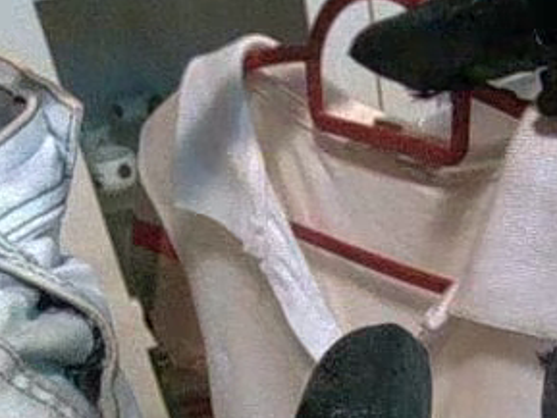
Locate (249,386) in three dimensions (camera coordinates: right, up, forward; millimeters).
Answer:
(-14, -86, 378)

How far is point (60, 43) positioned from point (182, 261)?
440 mm

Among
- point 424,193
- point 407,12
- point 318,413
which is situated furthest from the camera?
point 424,193

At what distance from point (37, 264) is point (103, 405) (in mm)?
45

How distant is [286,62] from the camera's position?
1.145ft

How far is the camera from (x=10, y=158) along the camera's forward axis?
27.3cm

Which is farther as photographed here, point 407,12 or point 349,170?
point 349,170

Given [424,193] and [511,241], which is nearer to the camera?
[511,241]

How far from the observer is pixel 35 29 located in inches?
29.40

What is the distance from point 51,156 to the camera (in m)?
0.285

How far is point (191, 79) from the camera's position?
370 mm

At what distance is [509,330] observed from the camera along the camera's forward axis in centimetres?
26.6

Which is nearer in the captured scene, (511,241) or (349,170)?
(511,241)

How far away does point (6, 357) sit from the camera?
0.211 m

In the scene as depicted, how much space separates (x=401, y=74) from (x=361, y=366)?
0.187 m

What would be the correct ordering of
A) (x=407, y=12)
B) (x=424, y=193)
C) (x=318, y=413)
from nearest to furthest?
1. (x=318, y=413)
2. (x=407, y=12)
3. (x=424, y=193)

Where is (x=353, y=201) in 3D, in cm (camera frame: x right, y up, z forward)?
(3.4, 0.3, 34.9)

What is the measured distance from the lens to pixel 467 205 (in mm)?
310

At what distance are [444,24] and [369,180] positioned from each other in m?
0.115

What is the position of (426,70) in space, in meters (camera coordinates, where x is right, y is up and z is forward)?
(0.047, 0.044, 0.249)

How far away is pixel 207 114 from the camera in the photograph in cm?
36.1

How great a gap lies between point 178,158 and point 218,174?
0.94 inches

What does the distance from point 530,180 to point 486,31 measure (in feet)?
0.170
